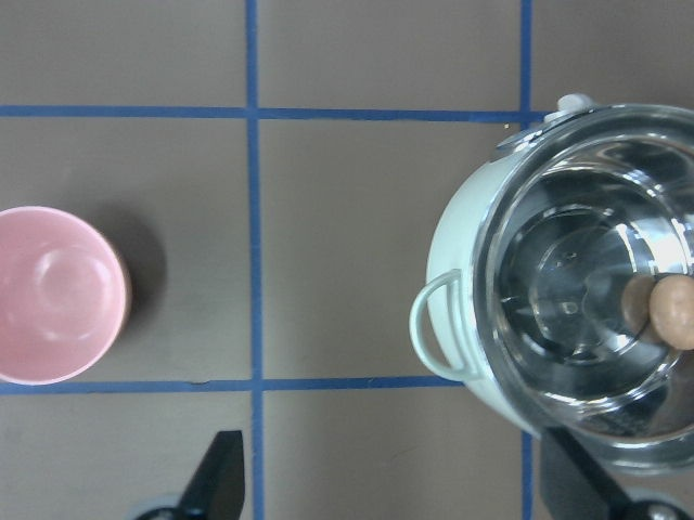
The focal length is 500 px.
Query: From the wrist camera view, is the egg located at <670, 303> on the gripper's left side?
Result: no
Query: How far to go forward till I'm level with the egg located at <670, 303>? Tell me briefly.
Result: Estimated 23.1 centimetres.
